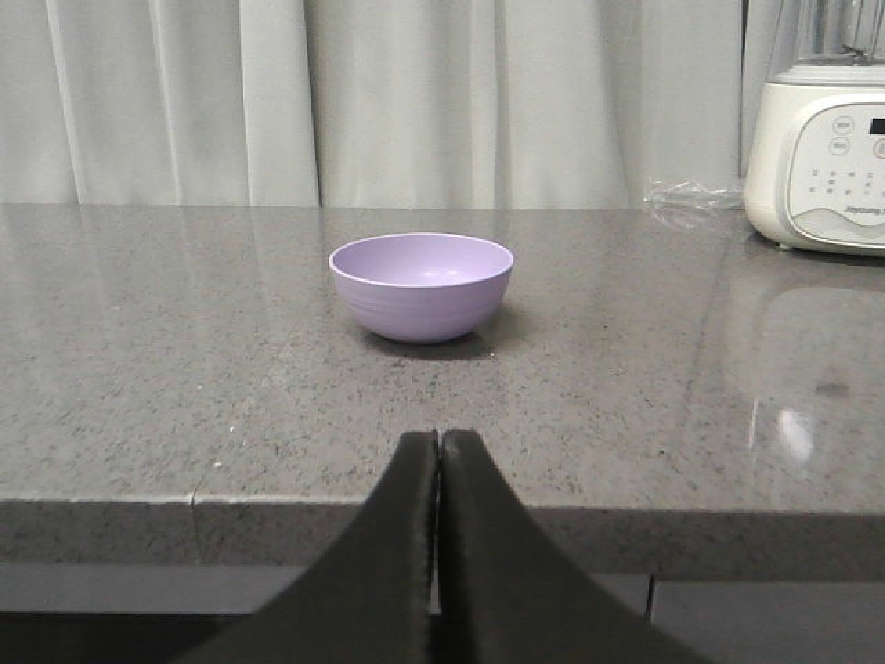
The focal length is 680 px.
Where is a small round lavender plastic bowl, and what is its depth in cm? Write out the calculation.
Position in the image: (412, 287)
Opposite edges: (336, 287), (505, 287)
Apparent size = 505 - 336 = 169 px
Physical size: about 11.6 cm
Depth = focal length * physical size / apparent size = 680 * 11.6 / 169 = 46.7 cm
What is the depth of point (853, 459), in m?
0.357
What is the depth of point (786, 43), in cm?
81.9
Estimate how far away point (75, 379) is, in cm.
44.3
